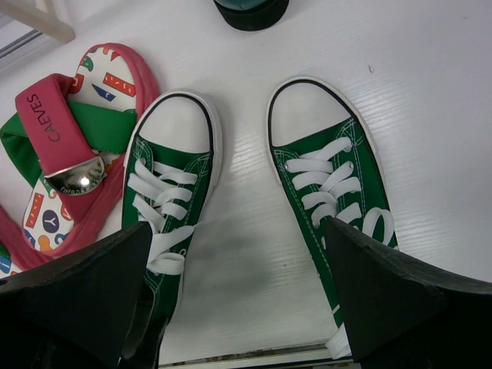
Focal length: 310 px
Measured from the camera, the green sneaker near (x=325, y=161) is 24.9 centimeters away.
Compared with the jaws, the green sneaker near (x=325, y=161) is off to the right.
